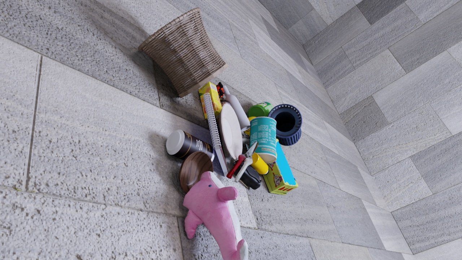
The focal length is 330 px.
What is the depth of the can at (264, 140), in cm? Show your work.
Edge pixels: (265, 116), (266, 163)
Actual size across the view ≈ 17.0 cm
Apparent size = √((266 − 265)² + (163 − 116)²) = 47 px
Depth = focal length × actual size ÷ apparent size = 330 × 17.0 ÷ 47 = 119.4 cm
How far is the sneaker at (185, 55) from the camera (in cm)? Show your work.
Edge pixels: (153, 57), (218, 61)
Actual size across the view ≈ 24.1 cm
Apparent size = √((218 − 153)² + (61 − 57)²) = 65 px
Depth = focal length × actual size ÷ apparent size = 330 × 24.1 ÷ 65 = 122.4 cm
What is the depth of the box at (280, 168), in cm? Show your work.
Edge pixels: (276, 138), (297, 186)
Actual size across the view ≈ 20.2 cm
Apparent size = √((297 − 276)² + (186 − 138)²) = 52 px
Depth = focal length × actual size ÷ apparent size = 330 × 20.2 ÷ 52 = 128.2 cm
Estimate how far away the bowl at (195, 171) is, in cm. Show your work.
Edge pixels: (180, 184), (210, 158)
Actual size across the view ≈ 10.3 cm
Apparent size = √((210 − 180)² + (184 − 158)²) = 40 px
Depth = focal length × actual size ÷ apparent size = 330 × 10.3 ÷ 40 = 85.0 cm
